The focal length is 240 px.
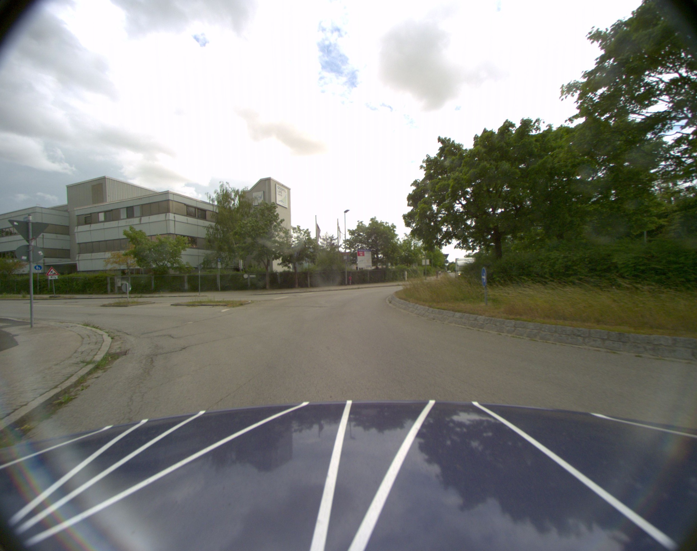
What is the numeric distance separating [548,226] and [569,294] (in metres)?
7.57

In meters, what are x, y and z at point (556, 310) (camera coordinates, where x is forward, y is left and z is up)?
(5.15, -4.36, -0.68)

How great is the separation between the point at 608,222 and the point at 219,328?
2121 centimetres

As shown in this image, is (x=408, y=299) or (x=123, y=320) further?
(x=123, y=320)

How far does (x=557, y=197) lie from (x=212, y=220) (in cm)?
4084

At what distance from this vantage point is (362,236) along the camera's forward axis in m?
32.4

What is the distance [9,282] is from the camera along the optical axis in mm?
29350

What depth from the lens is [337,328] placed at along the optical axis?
7.14 meters

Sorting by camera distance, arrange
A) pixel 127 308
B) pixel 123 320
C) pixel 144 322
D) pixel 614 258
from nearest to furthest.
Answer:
pixel 614 258
pixel 144 322
pixel 123 320
pixel 127 308

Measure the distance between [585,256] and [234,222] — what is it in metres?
36.9

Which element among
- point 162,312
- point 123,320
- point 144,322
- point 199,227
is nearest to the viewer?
point 144,322

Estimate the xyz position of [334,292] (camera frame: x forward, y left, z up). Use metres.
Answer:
(20.38, 1.29, -1.21)

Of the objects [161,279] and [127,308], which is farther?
[161,279]

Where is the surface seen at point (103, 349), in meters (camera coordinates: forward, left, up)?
(5.74, 5.77, -1.67)

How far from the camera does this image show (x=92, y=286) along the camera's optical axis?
25.7m

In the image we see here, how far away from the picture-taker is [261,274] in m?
24.9

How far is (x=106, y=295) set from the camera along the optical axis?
23849 millimetres

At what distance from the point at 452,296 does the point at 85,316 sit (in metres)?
16.7

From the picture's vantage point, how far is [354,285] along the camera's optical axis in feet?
78.3

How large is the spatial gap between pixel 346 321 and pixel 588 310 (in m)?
5.99

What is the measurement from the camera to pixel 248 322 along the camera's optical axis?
8.82m

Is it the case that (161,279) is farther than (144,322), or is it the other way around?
(161,279)

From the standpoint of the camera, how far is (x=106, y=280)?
25.2m
